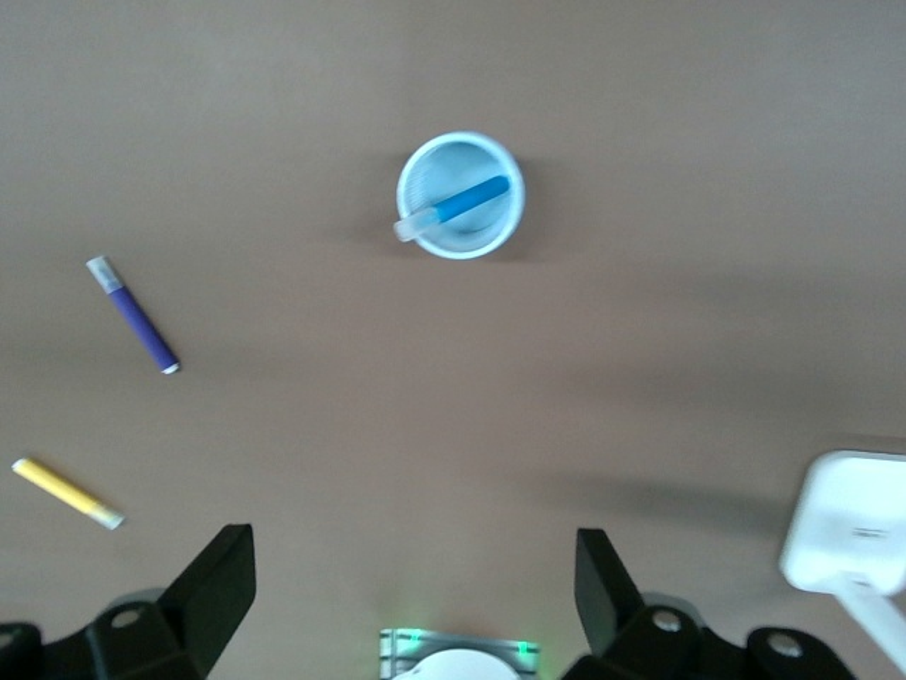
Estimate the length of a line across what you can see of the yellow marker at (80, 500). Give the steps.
True span ≈ 13.5 cm
Endpoints: (17, 461), (120, 524)
Span in pixels = √((120 - 17)² + (524 - 461)²) = 121 px
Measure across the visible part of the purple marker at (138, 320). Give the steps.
True span ≈ 13.5 cm
Endpoints: (94, 258), (174, 371)
Span in pixels = √((174 - 94)² + (371 - 258)²) = 138 px
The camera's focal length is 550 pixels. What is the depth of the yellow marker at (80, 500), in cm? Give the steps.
Distance = focal length × true span / span in pixels = 550 × 13.5 / 121 = 61.4 cm
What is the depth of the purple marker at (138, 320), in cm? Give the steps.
Distance = focal length × true span / span in pixels = 550 × 13.5 / 138 = 53.8 cm
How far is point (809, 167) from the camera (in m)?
0.461
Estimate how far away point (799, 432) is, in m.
0.544
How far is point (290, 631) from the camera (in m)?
0.696
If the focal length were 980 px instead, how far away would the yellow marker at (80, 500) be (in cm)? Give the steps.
Distance = focal length × true span / span in pixels = 980 × 13.5 / 121 = 109.3 cm
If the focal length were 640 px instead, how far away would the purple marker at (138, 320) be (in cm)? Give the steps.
Distance = focal length × true span / span in pixels = 640 × 13.5 / 138 = 62.6 cm
